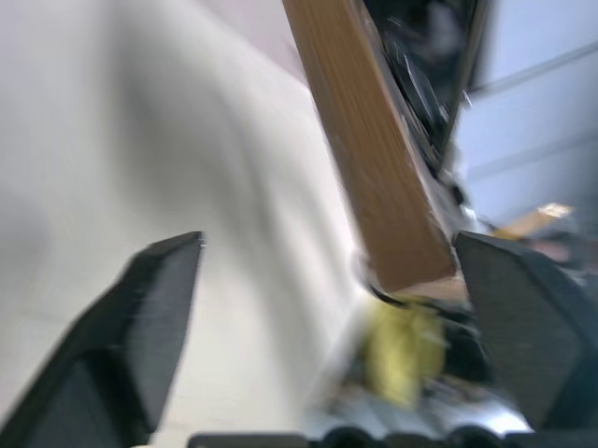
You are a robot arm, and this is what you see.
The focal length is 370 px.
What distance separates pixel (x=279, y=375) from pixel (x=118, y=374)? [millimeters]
around 224 mm
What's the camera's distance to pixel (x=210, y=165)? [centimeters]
around 27.5 cm
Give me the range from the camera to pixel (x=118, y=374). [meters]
around 0.063 m
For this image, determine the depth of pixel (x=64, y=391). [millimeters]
around 54 mm
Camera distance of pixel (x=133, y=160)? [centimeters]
around 20.6 cm
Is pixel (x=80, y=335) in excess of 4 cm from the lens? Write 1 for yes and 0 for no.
1
